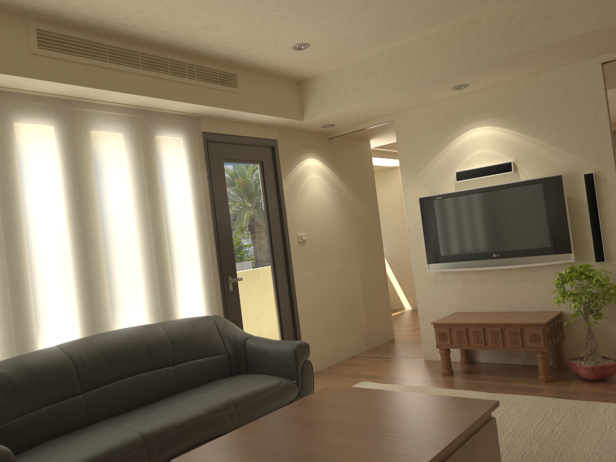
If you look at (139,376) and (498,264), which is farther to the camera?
(498,264)

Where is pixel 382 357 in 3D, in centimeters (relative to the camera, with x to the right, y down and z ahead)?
(83, 141, 595)

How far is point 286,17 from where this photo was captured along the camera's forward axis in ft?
12.7

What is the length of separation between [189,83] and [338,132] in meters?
2.21

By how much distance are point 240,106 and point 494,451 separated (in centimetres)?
344

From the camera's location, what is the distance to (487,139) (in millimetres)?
5044

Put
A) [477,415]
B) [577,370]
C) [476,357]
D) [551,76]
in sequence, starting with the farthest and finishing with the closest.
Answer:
1. [476,357]
2. [551,76]
3. [577,370]
4. [477,415]

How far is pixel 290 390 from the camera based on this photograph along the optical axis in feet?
12.3

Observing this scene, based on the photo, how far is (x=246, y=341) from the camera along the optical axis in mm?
4224

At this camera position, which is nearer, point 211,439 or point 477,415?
point 477,415

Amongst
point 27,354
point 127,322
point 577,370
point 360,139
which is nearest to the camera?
point 27,354

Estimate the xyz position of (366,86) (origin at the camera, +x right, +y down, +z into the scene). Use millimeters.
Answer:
(537, -1333, 4936)

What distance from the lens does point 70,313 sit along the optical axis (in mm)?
3672

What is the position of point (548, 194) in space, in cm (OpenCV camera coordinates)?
(208, -32, 462)

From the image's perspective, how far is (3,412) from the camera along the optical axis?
9.53ft

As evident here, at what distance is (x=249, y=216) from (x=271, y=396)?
2058 mm

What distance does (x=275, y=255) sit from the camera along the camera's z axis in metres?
5.37

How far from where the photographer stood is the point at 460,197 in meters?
5.13

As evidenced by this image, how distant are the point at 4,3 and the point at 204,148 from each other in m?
1.90

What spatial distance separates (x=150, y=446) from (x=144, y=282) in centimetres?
154

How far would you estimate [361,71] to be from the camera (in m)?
4.96

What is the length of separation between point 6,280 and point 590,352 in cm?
431

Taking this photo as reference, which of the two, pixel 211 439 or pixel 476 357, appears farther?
pixel 476 357
